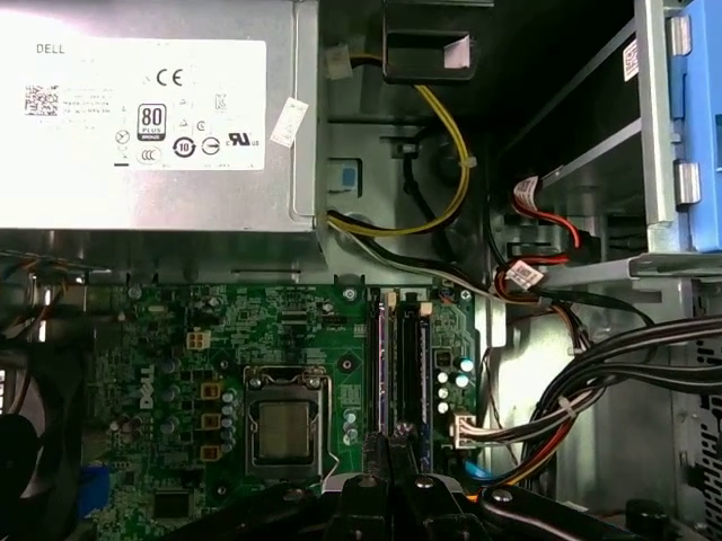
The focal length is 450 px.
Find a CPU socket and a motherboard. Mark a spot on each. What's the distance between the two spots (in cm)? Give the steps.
CPU socket: pixel (287, 399), depth ≈ 26.8 cm
Motherboard: pixel (229, 391), depth ≈ 26.6 cm
Gap across the image ≈ 3.4 cm
Depth gap = 26.8 - 26.6 = 0.2 cm
Total distance = √(gap across the image² + depth gap²) = √(3.4² + 0.2²) = 3.4 cm
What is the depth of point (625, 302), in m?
0.22
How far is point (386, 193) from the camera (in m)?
0.30
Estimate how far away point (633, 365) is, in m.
0.21
